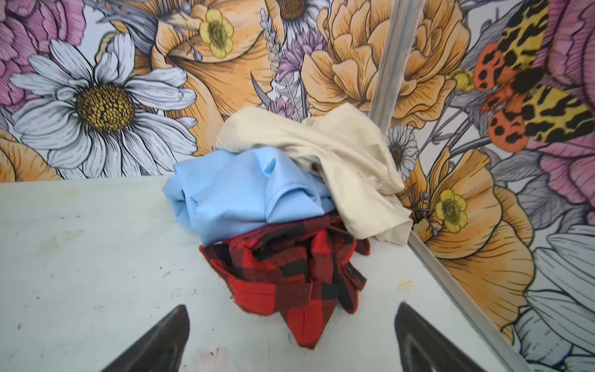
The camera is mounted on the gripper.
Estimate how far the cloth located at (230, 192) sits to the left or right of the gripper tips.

left: 5.5 cm

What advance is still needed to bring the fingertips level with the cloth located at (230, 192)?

11.3 cm

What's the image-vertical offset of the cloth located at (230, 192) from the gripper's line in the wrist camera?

up: 0.2 cm

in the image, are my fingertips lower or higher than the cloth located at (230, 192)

lower

